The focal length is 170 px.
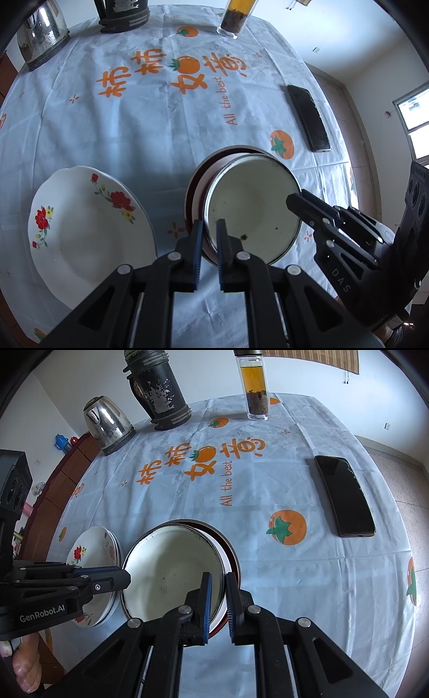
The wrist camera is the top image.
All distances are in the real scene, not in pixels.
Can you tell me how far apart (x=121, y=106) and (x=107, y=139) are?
55 mm

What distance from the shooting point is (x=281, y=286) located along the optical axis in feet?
0.21

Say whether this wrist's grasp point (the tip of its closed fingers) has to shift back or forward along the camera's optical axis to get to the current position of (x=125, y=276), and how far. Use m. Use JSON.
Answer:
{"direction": "back", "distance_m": 0.070}

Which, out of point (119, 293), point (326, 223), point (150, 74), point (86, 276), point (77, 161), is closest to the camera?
point (119, 293)

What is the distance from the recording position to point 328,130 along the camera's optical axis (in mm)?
306

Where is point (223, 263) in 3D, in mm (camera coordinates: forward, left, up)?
(75, -7, -40)

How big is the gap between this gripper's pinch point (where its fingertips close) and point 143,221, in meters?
0.06

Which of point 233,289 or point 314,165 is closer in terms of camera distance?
point 233,289

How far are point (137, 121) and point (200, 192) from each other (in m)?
0.15

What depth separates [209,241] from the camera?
127 millimetres

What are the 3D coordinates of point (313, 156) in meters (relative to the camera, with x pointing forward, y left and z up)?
(0.272, -0.204, 0.051)

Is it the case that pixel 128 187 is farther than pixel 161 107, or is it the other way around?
pixel 161 107

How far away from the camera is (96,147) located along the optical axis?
0.18 metres

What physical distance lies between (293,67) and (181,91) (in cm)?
34.5

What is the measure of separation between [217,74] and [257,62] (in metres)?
0.12

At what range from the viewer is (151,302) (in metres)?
0.05

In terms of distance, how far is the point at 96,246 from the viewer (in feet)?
0.49

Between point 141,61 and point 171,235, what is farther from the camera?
point 141,61

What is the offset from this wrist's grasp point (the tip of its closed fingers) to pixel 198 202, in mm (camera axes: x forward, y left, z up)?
(2, 9, 19)

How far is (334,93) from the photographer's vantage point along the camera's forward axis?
6.139 feet

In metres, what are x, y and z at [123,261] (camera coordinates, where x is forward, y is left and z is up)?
(0.154, 0.099, -0.090)

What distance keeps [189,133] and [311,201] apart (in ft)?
0.57

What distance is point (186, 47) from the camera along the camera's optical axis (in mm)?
249

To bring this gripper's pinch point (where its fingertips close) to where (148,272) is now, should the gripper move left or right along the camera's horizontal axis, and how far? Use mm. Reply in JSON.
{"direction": "left", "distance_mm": 31}

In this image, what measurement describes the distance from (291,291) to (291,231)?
0.353ft

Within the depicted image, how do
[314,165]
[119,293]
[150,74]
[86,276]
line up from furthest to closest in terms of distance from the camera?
1. [314,165]
2. [150,74]
3. [86,276]
4. [119,293]

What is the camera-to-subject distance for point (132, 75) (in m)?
0.21
